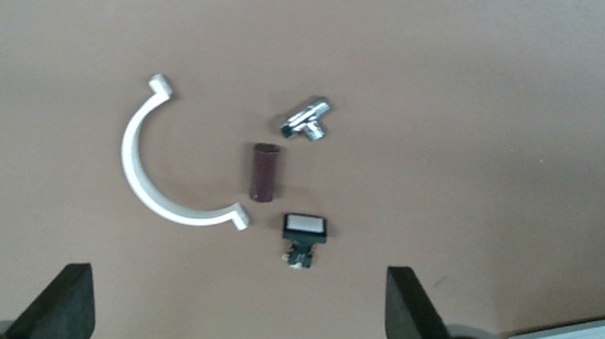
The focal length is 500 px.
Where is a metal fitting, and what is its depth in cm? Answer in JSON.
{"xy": [305, 120], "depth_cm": 53.7}
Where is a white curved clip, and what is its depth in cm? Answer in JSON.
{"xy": [182, 215], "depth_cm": 57.5}
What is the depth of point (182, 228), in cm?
59.9
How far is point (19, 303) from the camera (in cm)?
64.0
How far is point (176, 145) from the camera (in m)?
0.574
